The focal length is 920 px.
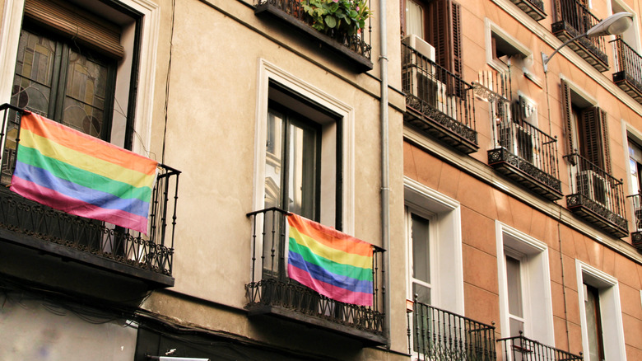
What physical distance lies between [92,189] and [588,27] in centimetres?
1639

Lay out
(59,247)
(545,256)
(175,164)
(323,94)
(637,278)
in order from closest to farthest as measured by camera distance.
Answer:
1. (59,247)
2. (175,164)
3. (323,94)
4. (545,256)
5. (637,278)

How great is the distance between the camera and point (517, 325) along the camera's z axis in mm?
17594

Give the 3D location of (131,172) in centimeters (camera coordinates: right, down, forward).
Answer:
(-203, -8, 988)

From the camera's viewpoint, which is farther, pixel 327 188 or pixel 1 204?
pixel 327 188

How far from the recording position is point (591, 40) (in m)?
23.1

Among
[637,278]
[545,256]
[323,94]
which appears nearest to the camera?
[323,94]

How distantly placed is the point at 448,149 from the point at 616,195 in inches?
268

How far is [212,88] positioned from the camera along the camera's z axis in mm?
11641

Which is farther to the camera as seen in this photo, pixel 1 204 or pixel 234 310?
pixel 234 310

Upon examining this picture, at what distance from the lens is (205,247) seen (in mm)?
10898

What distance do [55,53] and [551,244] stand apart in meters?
11.5

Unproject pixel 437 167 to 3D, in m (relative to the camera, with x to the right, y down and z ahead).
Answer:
(2.04, -0.22, 16.22)

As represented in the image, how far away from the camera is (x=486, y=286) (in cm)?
1644

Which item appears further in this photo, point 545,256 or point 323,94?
point 545,256

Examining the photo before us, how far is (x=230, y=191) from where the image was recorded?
11438 millimetres

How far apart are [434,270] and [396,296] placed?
9.08 feet

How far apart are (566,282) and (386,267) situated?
6.79m

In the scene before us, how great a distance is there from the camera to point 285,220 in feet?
38.6

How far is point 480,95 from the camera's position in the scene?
17.8 metres

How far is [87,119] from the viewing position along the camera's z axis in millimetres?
10617

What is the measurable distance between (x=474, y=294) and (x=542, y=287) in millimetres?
2548

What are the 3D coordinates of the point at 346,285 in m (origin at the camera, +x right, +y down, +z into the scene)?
(0.34, 1.38, 12.20)
